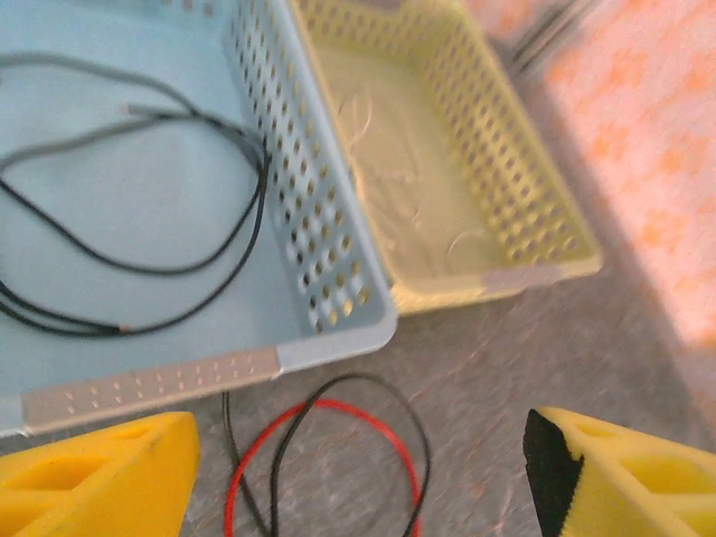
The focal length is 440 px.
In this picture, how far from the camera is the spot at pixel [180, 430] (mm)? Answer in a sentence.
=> From the lens, the spot at pixel [180, 430] is about 87 millimeters away.
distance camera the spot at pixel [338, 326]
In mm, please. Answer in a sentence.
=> From the viewpoint of this photo, the spot at pixel [338, 326] is 235 millimeters away.
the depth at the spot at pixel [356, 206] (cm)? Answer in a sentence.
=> In camera coordinates, the spot at pixel [356, 206] has a depth of 22.5 centimeters.
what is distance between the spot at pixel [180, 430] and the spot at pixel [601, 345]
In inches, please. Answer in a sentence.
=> A straight line from the spot at pixel [180, 430] to the spot at pixel [601, 345] would be 17.6 inches long.
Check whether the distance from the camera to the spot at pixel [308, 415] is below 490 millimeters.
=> Yes
